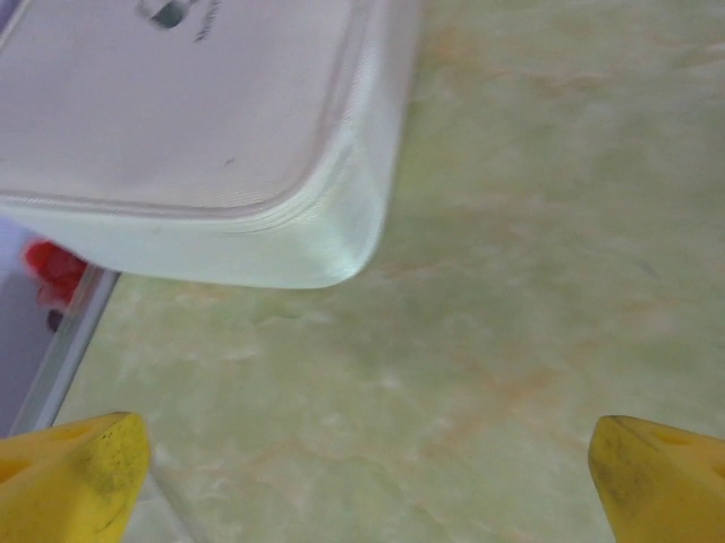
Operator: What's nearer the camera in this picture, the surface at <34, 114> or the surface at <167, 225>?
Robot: surface at <167, 225>
